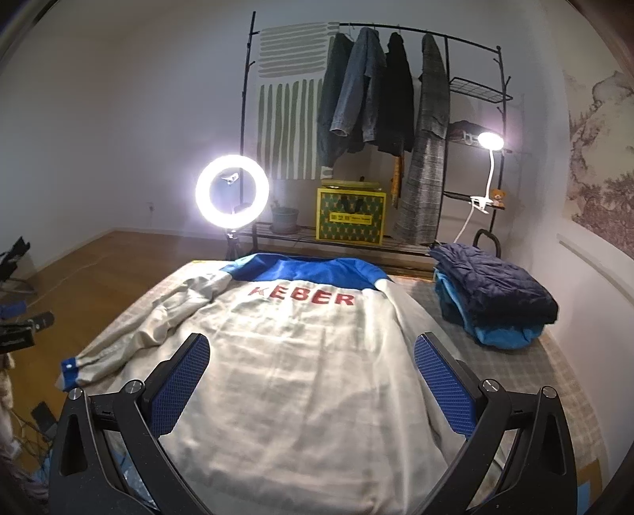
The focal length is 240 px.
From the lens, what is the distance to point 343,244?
1.257 m

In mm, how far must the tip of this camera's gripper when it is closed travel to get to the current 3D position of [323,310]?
454

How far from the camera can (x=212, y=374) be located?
15.35 inches

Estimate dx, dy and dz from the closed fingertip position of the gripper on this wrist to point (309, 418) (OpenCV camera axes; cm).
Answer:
(-0.8, 19.3, 18.6)

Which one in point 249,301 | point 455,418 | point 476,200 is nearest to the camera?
point 455,418

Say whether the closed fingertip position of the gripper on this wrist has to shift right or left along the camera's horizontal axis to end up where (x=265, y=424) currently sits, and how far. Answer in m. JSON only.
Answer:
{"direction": "left", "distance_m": 0.072}

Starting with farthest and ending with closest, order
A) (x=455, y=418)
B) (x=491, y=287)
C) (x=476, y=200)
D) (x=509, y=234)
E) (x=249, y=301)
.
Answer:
(x=509, y=234) > (x=476, y=200) > (x=249, y=301) > (x=491, y=287) > (x=455, y=418)

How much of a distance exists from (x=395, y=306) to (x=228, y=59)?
177.5cm

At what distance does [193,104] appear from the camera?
54.61 inches

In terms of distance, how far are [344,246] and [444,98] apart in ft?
2.865

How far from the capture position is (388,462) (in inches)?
9.24

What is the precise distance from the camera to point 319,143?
969mm

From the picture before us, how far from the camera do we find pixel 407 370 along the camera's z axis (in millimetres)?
359

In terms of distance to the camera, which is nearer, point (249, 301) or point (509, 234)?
point (249, 301)

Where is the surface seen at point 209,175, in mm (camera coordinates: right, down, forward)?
(-377, -319, 795)

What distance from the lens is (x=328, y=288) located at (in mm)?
668

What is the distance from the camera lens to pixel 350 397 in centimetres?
35.0

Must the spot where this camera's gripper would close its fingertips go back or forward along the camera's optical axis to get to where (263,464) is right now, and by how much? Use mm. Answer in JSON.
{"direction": "forward", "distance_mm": 110}

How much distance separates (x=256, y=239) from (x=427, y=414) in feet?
4.111

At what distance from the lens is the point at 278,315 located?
1.830ft

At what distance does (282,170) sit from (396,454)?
1269 millimetres

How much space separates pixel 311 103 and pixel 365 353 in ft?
3.816

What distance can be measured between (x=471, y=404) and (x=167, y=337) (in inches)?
22.86

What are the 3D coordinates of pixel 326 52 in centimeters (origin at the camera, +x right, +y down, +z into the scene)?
(6.4, -106.5, 90.8)

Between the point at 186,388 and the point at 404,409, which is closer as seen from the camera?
the point at 186,388

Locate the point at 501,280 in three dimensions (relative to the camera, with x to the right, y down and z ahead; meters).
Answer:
(0.443, 0.040, 0.461)
